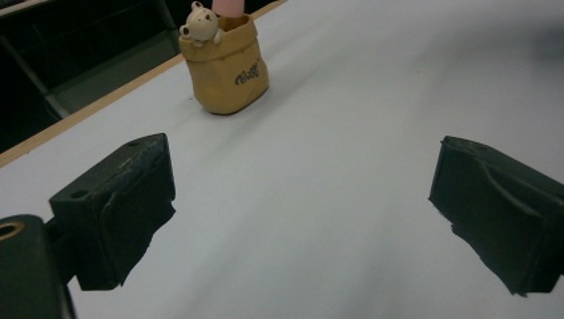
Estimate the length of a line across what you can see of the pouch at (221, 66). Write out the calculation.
Real size ≈ 7.3 cm
Edge pixels: (191, 76), (260, 55)
Size in the image = √((260 − 191)² + (76 − 55)²) = 72 px
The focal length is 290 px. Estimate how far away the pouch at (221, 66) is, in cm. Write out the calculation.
Distance from the camera = focal length × real size ÷ size in the image = 290 × 7.3 ÷ 72 = 29.4 cm
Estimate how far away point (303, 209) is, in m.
0.193
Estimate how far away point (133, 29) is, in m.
1.605
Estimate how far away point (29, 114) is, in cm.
130.7
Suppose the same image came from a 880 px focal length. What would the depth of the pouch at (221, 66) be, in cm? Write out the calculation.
Distance from the camera = focal length × real size ÷ size in the image = 880 × 7.3 ÷ 72 = 89.2 cm
